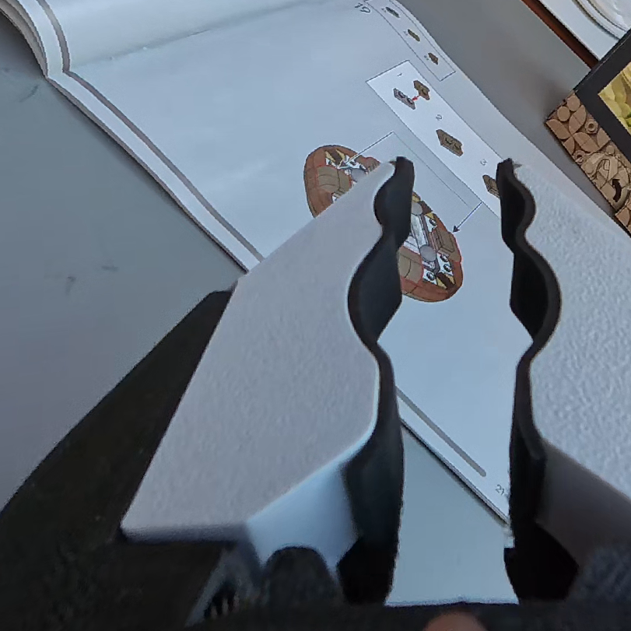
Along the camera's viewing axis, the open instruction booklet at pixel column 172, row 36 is 23.1 cm out.
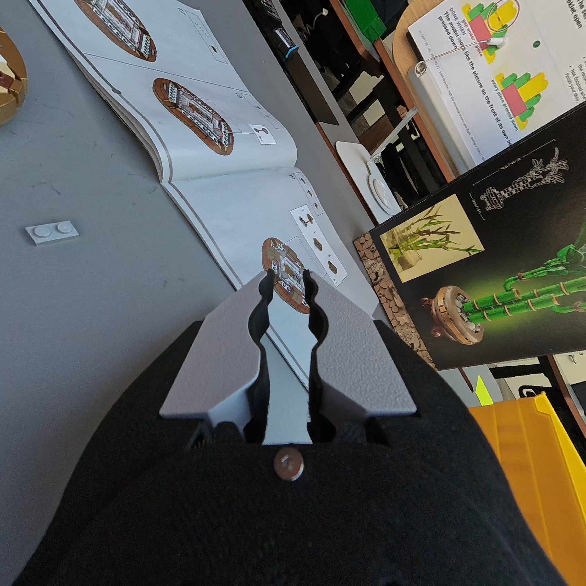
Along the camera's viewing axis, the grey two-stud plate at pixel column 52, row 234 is 11.4 cm out.
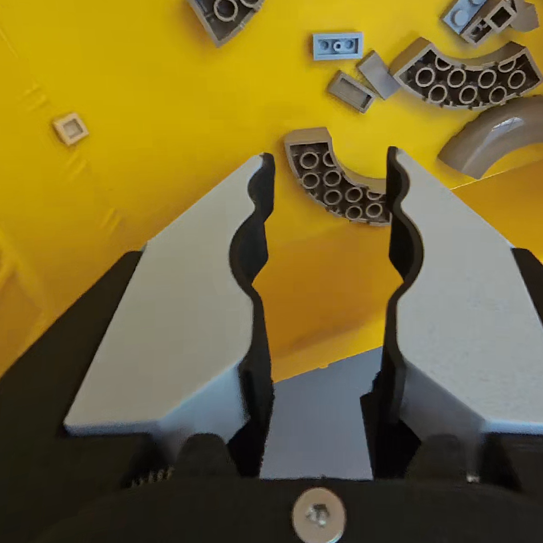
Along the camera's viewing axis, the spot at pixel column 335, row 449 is 29.2 cm out.
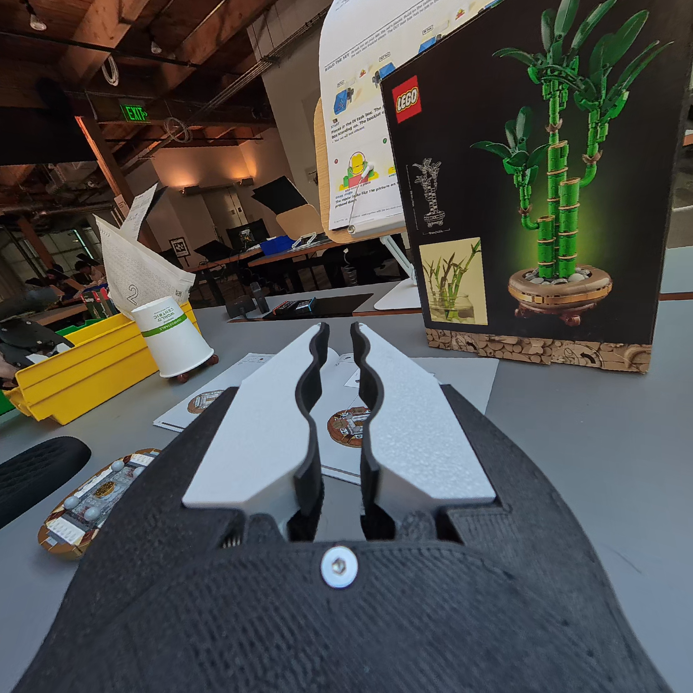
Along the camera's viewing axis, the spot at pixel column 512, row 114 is 22.1 cm out.
